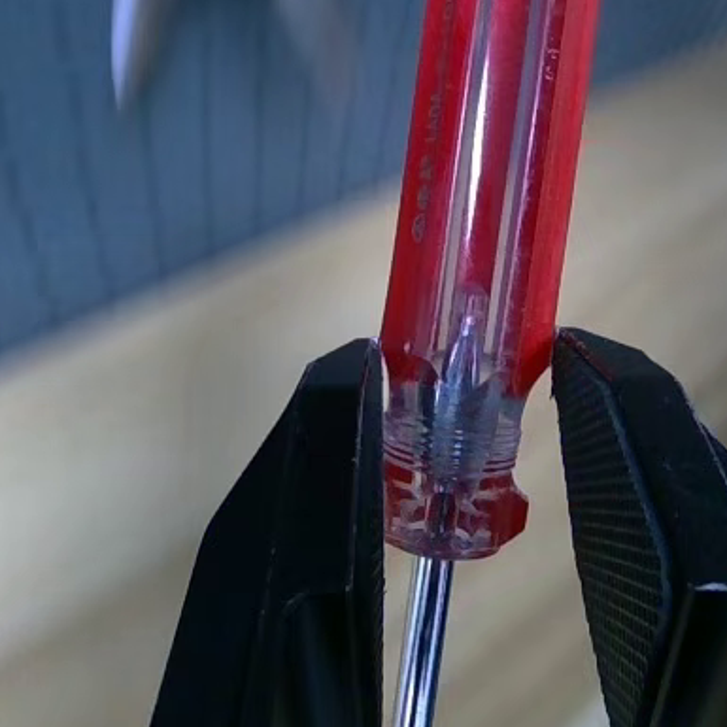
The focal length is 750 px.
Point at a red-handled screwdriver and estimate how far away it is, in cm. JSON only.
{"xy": [480, 199], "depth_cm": 10.0}
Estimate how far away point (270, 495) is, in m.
0.070
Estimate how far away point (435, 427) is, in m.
0.102
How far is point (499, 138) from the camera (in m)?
0.100
